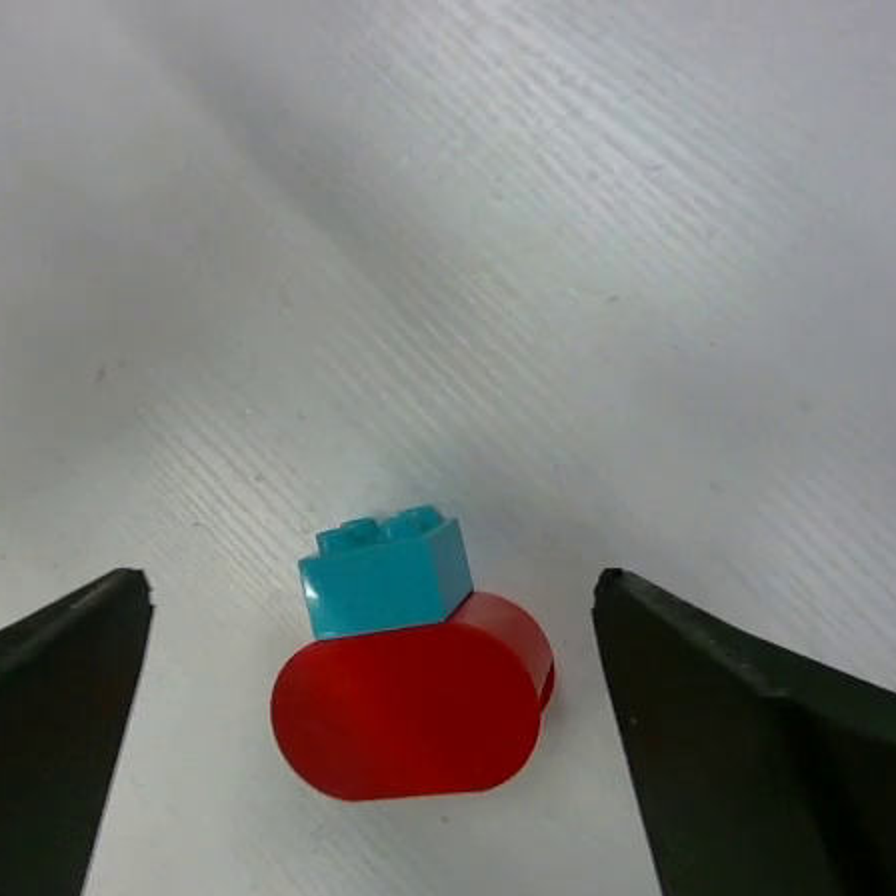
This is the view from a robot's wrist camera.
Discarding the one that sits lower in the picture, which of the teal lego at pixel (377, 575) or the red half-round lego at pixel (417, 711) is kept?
the teal lego
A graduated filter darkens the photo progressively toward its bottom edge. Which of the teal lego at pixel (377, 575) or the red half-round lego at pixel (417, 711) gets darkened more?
the red half-round lego
